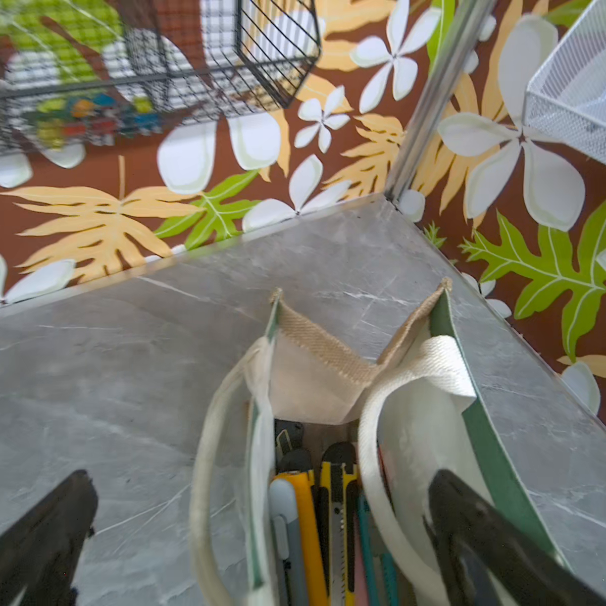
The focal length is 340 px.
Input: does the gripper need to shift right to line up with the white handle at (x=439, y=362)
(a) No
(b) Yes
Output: b
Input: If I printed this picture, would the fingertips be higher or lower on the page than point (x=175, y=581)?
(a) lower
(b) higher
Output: b
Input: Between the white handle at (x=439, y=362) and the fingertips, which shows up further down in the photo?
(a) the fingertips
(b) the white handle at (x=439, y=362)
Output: a
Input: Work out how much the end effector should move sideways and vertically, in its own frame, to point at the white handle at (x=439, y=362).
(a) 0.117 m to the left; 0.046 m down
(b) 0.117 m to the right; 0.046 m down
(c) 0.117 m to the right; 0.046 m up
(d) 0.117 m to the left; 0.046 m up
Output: b
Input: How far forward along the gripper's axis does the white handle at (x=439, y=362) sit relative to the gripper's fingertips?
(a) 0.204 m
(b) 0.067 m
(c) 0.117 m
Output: c
